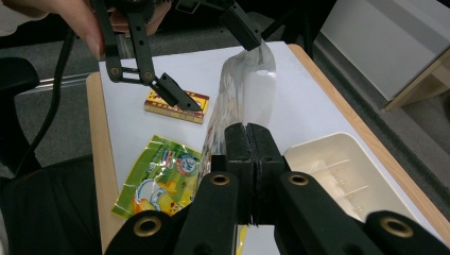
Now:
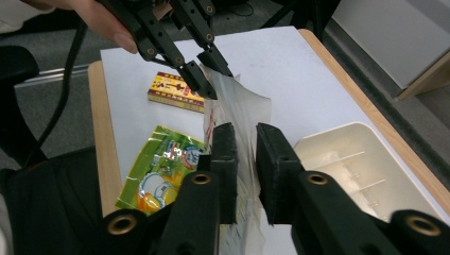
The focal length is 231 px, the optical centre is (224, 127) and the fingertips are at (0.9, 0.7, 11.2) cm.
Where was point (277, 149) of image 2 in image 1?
[262, 149]
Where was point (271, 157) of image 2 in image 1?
[255, 158]
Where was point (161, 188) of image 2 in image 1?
[157, 194]
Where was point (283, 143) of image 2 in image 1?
[269, 144]
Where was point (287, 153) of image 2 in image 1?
[271, 154]
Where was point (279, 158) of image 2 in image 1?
[262, 159]
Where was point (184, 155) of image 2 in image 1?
[178, 163]
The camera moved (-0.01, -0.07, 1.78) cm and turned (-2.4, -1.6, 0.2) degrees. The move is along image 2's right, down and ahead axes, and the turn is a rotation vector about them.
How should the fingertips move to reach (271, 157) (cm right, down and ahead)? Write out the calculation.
Match in image 1: (255, 158)
Lens distortion: small
Corrected for the turn = (255, 158) rotated by (2.4, 1.6, -0.2) degrees = (262, 148)
Shift in x = 262 − 271 = -9 px, too small to triangulate
Depth by eye ≈ 7.9 cm
Right of the camera = (x − centre x) × depth ÷ focal length = (271 − 224) × 7.9 ÷ 231 = 1.6 cm
Down from the camera = (y − centre y) × depth ÷ focal length = (157 − 127) × 7.9 ÷ 231 = 1.0 cm
Offset = (right, down, depth) − fingertips = (1.6, 1.0, 7.9) − (0.9, 0.7, 11.2) = (0.7, 0.3, -3.3) cm
Would the fingertips close on that exact spot? maybe
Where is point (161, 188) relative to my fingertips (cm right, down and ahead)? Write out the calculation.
Match in image 1: (157, 194)
Lens distortion: small
Corrected for the turn = (157, 194) rotated by (2.4, 1.6, -0.2) degrees = (165, 183)
Shift in y = 183 − 188 = -5 px, too small to triangulate
Depth by eye ≈ 34.1 cm
Right of the camera = (x − centre x) × depth ÷ focal length = (161 − 224) × 34.1 ÷ 231 = -9.3 cm
Down from the camera = (y − centre y) × depth ÷ focal length = (188 − 127) × 34.1 ÷ 231 = 9.0 cm
Offset = (right, down, depth) − fingertips = (-9.3, 9.0, 34.1) − (0.9, 0.7, 11.2) = (-10.2, 8.3, 22.9) cm
Would the fingertips close on that exact spot? no
